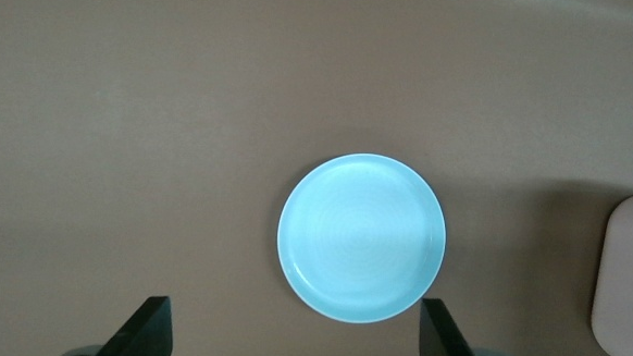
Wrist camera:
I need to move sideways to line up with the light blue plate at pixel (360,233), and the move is 5.3 cm right.
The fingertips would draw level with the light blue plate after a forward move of 30.9 cm.
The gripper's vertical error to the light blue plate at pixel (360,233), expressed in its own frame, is 4.5 cm down.
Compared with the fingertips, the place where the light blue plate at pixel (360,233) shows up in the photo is higher.
